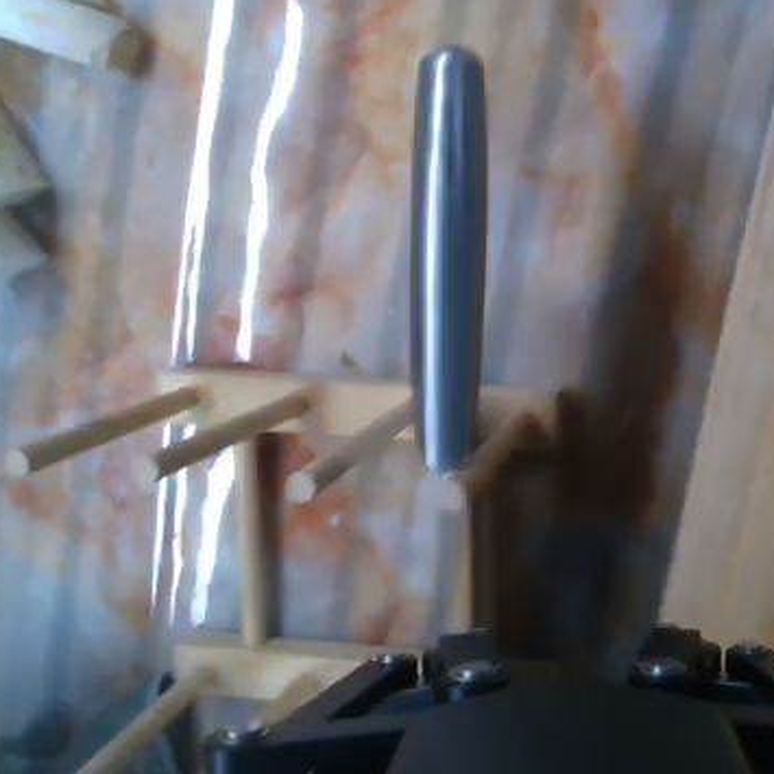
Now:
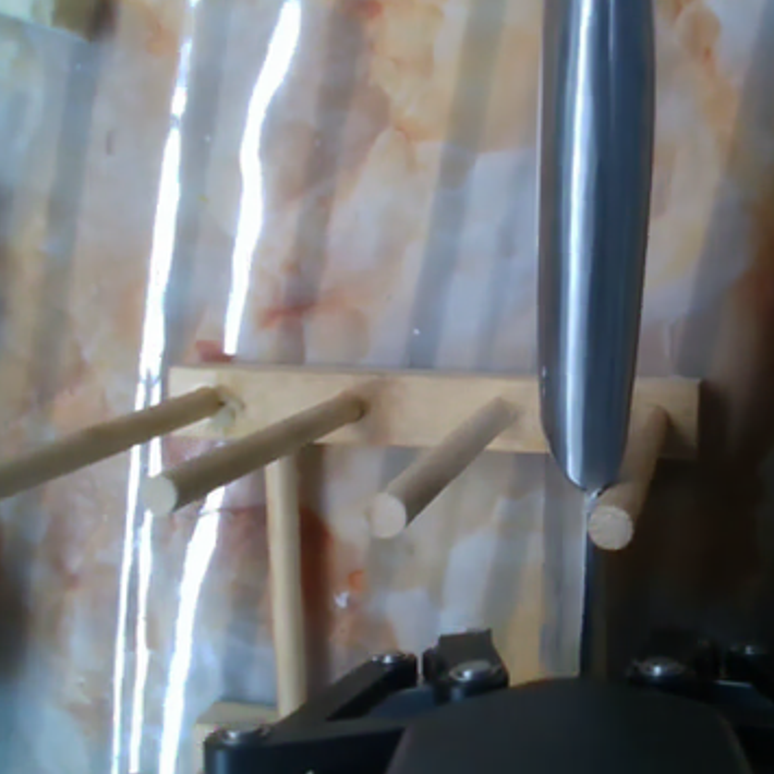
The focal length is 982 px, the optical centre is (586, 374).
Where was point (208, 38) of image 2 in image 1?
[227, 80]
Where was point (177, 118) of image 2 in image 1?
[203, 141]
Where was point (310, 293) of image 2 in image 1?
[308, 279]
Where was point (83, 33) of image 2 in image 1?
[129, 73]
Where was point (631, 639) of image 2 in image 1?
[557, 552]
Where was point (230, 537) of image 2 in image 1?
[245, 471]
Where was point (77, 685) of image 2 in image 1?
[124, 588]
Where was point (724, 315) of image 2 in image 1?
[627, 301]
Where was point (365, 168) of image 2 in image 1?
[351, 184]
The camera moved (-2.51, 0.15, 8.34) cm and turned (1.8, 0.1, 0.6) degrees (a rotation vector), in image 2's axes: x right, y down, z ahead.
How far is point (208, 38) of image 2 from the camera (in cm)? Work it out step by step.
Same point in image 1: (227, 80)
Lens distortion: small
With the camera's turn undone = (227, 80) rotated by (-1.8, -0.1, -0.6) degrees = (225, 117)
Shift in y = 117 - 38 = 79 px
Pixels from centre = 117 - 374 = -257 px
Depth = (focal length * move down - pixels from centre * move ahead) / shift = (982 * 0.15 - (-257) * 8.34) / 79 = (147.3 - (-2143.38)) / 79 = 2290.68 / 79 = 29.0 cm
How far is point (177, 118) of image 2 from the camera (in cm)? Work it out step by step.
Same point in image 1: (203, 141)
Lens distortion: small
With the camera's turn undone = (203, 141) rotated by (-1.8, -0.1, -0.6) degrees = (201, 177)
Shift in y = 177 - 118 = 59 px
Pixels from centre = 177 - 374 = -197 px
Depth = (focal length * move down - pixels from centre * move ahead) / shift = (982 * 0.15 - (-197) * 8.34) / 59 = (147.3 - (-1642.98)) / 59 = 1790.28 / 59 = 30.3 cm
